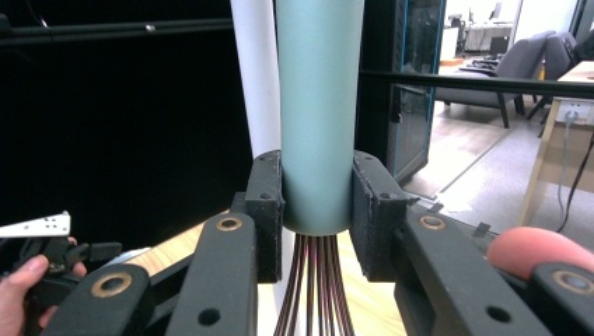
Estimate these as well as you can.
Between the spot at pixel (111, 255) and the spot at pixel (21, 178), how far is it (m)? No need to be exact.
About 0.73 m.
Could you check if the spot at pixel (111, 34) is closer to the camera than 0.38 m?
Nope
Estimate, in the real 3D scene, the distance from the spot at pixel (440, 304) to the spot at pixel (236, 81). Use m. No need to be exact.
Straight line: 1.35 m.
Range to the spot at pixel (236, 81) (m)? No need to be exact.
Close to 1.31 m.
